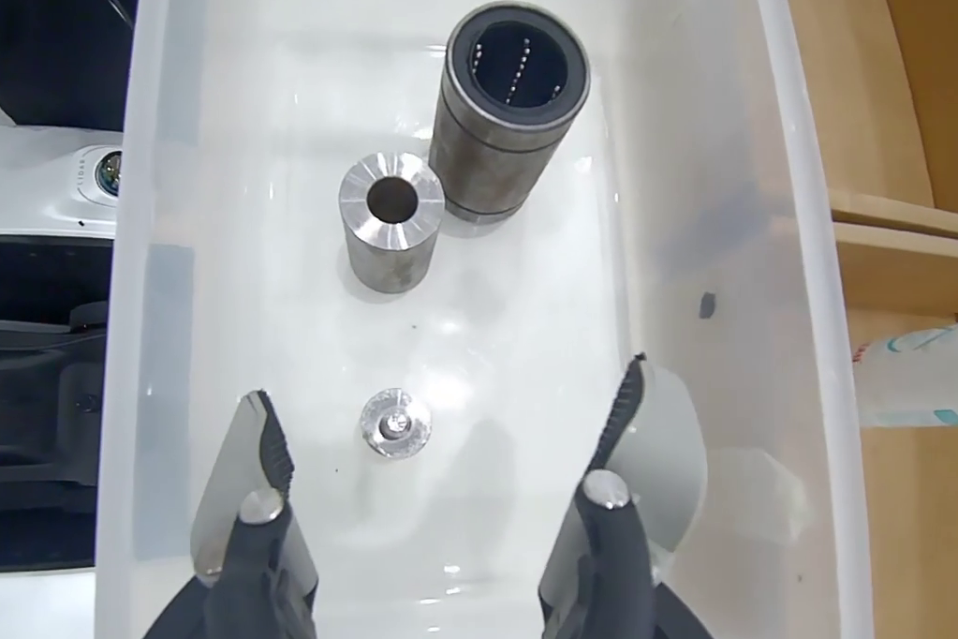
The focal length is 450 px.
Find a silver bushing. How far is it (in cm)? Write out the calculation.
Position in the image: (390, 231)
Edges: (343, 222), (441, 222)
Size in pixels = 441 - 343 = 98 px
Real size ~ 3.5 cm
Distance from the camera = focal length * real size / size in pixels = 450 * 3.5 / 98 = 16.1 cm
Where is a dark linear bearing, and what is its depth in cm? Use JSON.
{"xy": [508, 108], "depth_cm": 14.8}
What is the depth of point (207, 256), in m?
0.199
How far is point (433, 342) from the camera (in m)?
0.209
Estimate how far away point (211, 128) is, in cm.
20.3
